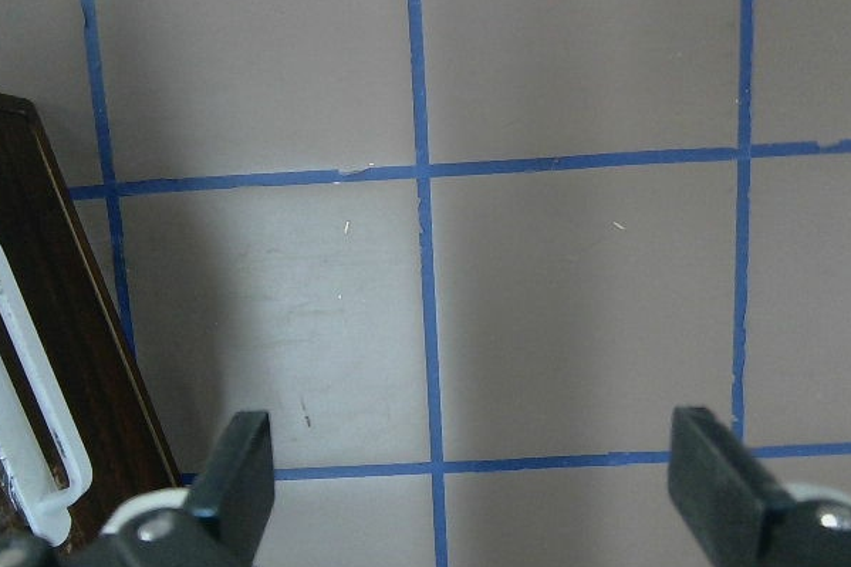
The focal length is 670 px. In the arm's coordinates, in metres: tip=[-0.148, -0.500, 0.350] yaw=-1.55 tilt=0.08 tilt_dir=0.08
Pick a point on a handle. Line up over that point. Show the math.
Handle: pixel (36, 493)
Where the gripper would land: (450, 253)
Error right in the image ~ -0.231 m
Error up in the image ~ -0.109 m
Image right, in the arm's axes = (cos(yaw), sin(yaw)) = (cos(-1.55), sin(-1.55)) = (0.021, -1.000)
Image up, in the arm's axes = (-sin(yaw), cos(yaw)) = (1.000, 0.021)
Move = error right * image right + error up * image up = -0.231 * (0.021, -1.000) + (-0.109) * (1.000, 0.021) = (-0.114, 0.229) m
Target = tip + move = (-0.148, -0.500) + (-0.114, 0.229) = (-0.262, -0.271) m
Length of the move = sqrt((-0.114)**2 + 0.229**2) = 0.256 m
Lined up before the move (within 0.02 m)? 0.256 >= 0.02, so no
